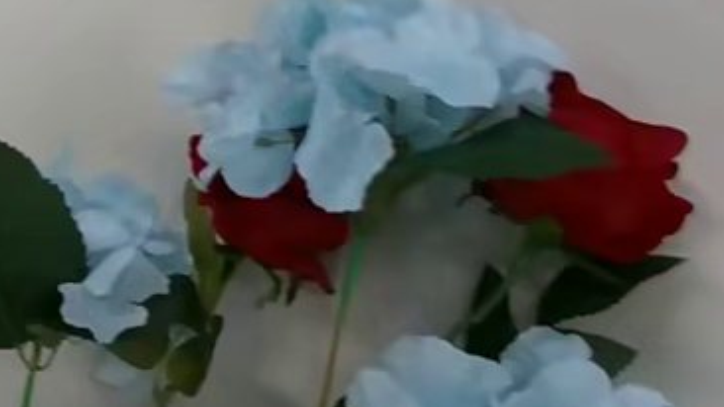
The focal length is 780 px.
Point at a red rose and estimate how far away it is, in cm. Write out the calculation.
Pixel: (632, 206)
Edge pixels: (566, 242), (629, 119)
Size in the image = sqrt((629 - 566)^2 + (242 - 119)^2) = 138 px
Physical size ≈ 5.4 cm
Distance from the camera = focal length * physical size / size in the image = 780 * 5.4 / 138 = 30.5 cm
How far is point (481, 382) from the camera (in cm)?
26.5
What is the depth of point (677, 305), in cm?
32.8
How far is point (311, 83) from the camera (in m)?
0.312
